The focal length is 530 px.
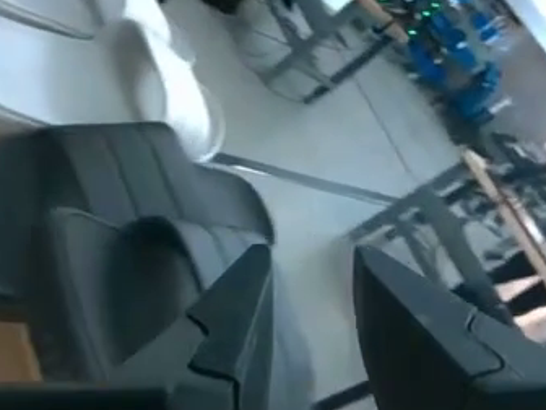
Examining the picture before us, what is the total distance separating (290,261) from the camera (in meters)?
2.494

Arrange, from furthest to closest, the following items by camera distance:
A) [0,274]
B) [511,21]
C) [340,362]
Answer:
[511,21]
[340,362]
[0,274]

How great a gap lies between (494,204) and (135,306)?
2.860 m

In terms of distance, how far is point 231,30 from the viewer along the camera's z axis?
3.598m

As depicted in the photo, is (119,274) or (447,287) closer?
(119,274)

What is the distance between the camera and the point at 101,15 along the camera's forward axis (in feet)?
1.296

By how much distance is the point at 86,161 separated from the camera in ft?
0.893

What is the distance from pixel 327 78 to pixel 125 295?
3.876 metres

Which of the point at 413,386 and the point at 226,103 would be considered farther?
the point at 226,103

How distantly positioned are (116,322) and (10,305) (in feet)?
0.257

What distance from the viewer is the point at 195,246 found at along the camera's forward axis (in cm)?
22.6

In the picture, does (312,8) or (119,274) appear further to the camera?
(312,8)

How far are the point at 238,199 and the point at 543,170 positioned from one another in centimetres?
301.2

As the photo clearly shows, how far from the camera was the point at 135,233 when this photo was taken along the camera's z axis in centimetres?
22.4

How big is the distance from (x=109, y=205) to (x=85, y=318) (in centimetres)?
10.6

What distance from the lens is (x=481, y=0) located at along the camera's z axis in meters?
4.690

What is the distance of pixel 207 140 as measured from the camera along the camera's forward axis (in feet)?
1.378

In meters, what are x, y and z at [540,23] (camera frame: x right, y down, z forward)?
(2.346, -1.589, 4.514)

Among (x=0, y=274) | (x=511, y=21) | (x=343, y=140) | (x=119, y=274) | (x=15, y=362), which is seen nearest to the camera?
(x=119, y=274)

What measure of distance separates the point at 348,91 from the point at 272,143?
2.127 meters

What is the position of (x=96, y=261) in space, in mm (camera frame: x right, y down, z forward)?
(-63, 20, 192)

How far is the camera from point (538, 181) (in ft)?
9.664

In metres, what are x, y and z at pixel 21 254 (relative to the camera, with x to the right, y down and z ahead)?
(-0.116, 0.023, 0.246)
